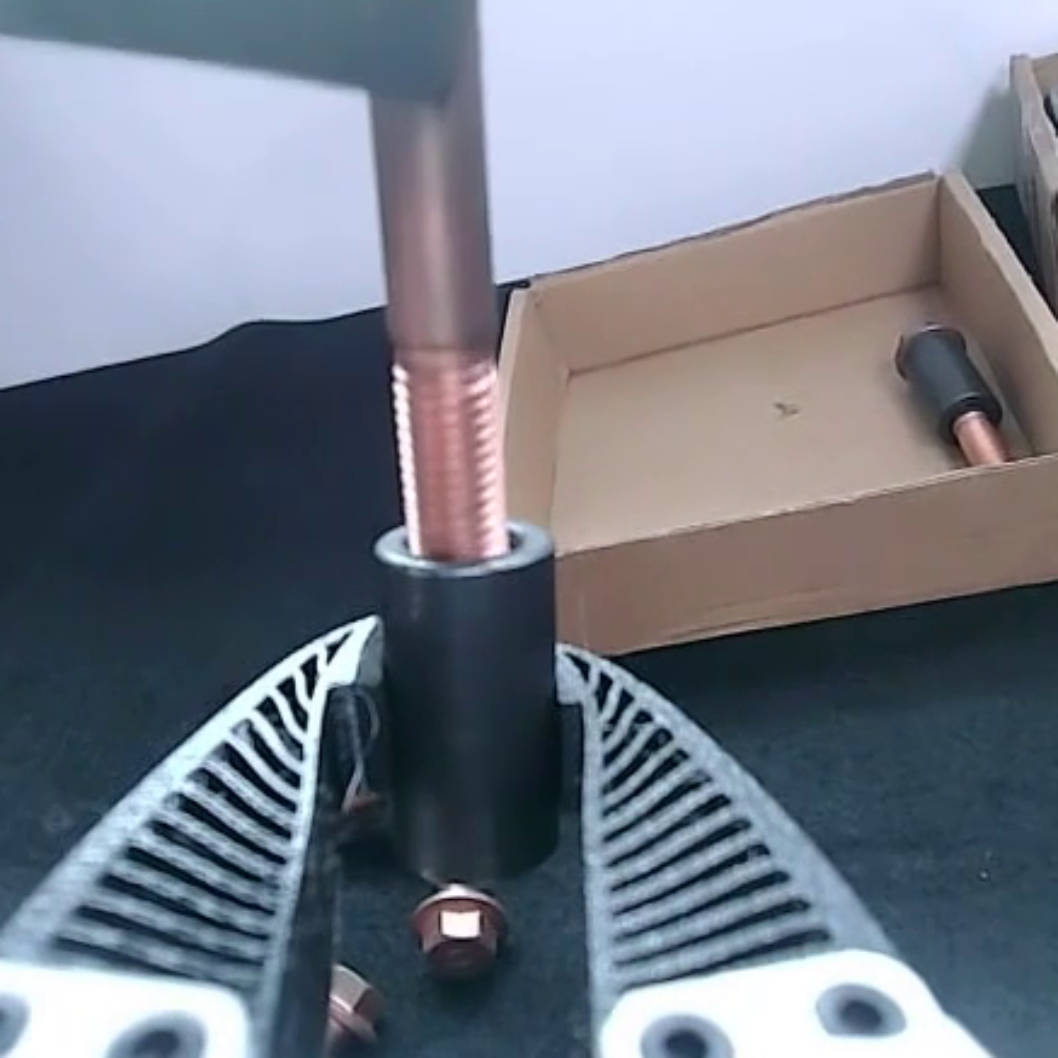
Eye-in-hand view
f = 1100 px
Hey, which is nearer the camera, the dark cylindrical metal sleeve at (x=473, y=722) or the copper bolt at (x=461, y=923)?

dark cylindrical metal sleeve

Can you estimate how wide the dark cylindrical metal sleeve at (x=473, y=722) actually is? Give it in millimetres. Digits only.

19

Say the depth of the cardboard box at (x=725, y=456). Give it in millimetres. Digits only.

353

